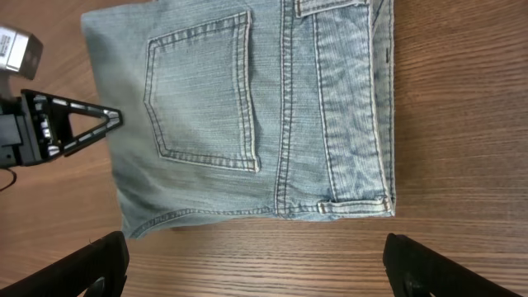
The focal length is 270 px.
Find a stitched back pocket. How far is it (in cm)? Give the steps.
Pixel: (196, 89)
Edge pixels: (195, 27), (203, 164)
Size in the image = sqrt((203 - 195)**2 + (164 - 27)**2) = 137 px
Real size ~ 12.7 cm
Distance from the camera = focal length * real size / size in the image = 270 * 12.7 / 137 = 25.0 cm
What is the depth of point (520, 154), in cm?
18.6
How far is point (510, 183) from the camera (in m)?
0.190
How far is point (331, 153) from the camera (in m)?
0.201
